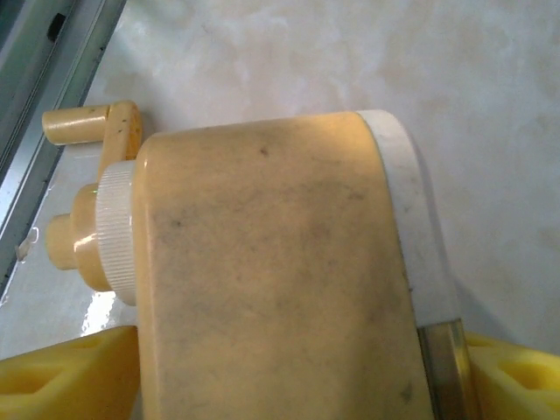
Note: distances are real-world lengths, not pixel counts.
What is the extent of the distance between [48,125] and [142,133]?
0.090 feet

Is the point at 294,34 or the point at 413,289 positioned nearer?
the point at 413,289

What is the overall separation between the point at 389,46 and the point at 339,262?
0.102m

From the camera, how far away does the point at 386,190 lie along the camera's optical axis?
0.210 ft

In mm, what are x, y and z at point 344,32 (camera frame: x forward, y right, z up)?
(127, 24, 67)

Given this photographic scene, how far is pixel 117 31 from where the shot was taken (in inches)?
4.76

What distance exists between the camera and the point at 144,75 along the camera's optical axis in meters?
0.118

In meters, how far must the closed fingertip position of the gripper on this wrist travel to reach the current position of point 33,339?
0.073

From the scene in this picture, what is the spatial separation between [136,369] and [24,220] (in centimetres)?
6.2

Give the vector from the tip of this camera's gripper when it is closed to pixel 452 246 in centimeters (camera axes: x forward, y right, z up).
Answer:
(2.0, 5.7, 2.4)

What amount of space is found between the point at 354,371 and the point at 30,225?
0.108m

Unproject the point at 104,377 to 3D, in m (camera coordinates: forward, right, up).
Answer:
(0.075, -0.039, -0.036)

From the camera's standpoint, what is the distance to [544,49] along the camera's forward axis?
0.132 metres

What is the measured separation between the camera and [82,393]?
0.220 ft

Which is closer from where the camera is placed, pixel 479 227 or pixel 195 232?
pixel 195 232

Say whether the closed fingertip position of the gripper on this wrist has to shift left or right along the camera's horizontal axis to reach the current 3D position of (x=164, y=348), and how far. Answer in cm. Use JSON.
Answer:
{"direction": "left", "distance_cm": 2.0}

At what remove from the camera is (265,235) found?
0.060 m

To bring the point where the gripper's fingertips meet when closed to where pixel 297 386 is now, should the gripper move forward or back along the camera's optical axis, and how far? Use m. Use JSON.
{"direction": "back", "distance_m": 0.035}

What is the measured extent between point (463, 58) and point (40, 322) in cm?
16.9

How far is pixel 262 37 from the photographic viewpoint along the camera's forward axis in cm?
12.4

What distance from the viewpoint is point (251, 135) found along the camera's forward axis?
6.6 cm

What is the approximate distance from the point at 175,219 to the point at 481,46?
135mm

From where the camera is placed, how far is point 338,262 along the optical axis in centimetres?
6.0

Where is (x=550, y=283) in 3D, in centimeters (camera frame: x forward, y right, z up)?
(11.4, 9.0, -2.3)

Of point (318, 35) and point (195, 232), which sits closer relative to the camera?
point (195, 232)
